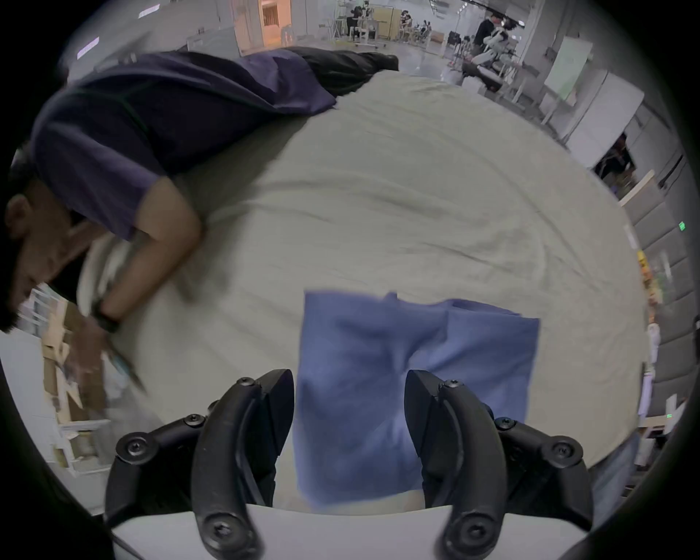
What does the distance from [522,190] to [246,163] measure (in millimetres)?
523

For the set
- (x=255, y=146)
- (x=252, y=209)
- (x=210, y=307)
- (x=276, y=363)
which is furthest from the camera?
(x=255, y=146)

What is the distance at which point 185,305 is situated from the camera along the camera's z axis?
223mm

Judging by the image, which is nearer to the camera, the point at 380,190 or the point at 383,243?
the point at 383,243

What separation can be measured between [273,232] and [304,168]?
0.398 feet

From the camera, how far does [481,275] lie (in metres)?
0.229

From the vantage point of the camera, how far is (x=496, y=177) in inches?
11.79

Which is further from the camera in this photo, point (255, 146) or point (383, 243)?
point (255, 146)

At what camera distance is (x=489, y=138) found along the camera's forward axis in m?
0.359

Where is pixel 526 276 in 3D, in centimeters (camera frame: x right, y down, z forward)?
(25.5, -0.6, 23.1)

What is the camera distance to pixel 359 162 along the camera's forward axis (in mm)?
289

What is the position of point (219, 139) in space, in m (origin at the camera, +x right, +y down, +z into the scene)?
(-0.233, -0.253, 0.265)

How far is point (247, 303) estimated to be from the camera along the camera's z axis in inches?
8.52

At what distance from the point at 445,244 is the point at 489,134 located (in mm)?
427

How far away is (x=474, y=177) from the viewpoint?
29.2 centimetres

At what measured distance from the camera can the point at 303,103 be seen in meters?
0.321

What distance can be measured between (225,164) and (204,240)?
16.3 centimetres

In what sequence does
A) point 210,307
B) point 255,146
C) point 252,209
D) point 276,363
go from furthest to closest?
1. point 255,146
2. point 252,209
3. point 210,307
4. point 276,363

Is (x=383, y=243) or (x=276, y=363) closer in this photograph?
(x=276, y=363)

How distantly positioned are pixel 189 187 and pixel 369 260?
0.357 meters

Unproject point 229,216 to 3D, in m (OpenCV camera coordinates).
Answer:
(-0.170, -0.091, 0.254)

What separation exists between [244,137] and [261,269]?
0.317 meters

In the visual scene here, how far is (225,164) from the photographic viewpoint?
29.5 cm
